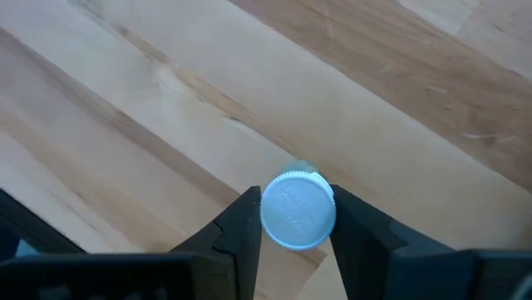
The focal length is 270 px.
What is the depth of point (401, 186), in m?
0.15
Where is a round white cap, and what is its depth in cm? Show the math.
Position in the image: (298, 208)
Edge pixels: (298, 171), (298, 250)
Apparent size = 250 - 171 = 79 px
Physical size: about 2.8 cm
Distance = focal length * physical size / apparent size = 270 * 2.8 / 79 = 9.6 cm
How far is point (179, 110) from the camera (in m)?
0.16
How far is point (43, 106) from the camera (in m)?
0.17
